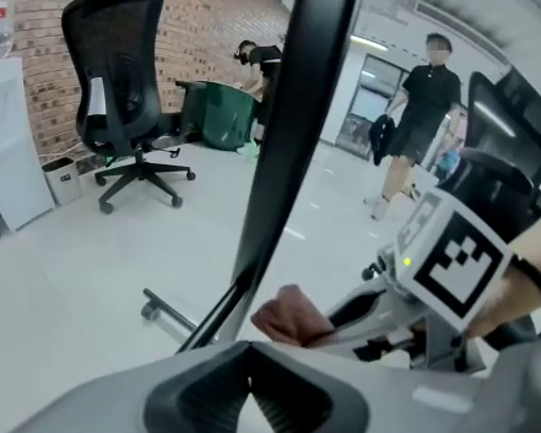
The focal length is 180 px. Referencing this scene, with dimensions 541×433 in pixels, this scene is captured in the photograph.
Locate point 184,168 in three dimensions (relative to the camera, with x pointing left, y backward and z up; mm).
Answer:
(517, -1090, 310)

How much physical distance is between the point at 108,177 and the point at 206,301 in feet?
3.442

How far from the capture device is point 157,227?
73.5 centimetres

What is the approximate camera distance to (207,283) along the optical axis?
59.1cm

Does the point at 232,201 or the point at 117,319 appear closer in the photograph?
the point at 117,319

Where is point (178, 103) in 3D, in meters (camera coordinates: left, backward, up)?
(0.821, -1.570, 1.106)

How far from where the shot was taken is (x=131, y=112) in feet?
1.962

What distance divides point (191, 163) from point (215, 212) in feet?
2.266

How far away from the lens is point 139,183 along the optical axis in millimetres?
975

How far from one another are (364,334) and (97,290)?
2.311 feet

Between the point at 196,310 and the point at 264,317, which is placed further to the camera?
the point at 196,310

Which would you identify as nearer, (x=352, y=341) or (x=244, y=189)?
(x=352, y=341)

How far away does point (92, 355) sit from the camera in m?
0.270

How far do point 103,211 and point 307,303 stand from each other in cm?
96.5

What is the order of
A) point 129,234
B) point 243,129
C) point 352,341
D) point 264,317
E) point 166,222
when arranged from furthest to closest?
point 243,129, point 166,222, point 129,234, point 264,317, point 352,341

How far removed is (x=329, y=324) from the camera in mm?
173

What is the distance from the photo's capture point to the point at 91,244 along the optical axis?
53.6 centimetres

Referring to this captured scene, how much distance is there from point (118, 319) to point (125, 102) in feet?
2.590

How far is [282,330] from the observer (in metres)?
0.170

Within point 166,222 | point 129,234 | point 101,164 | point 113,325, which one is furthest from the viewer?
point 101,164

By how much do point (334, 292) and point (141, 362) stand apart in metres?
0.733

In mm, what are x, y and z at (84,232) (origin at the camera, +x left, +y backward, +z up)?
(774, -565, -30)

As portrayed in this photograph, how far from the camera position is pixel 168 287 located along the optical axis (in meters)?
0.526
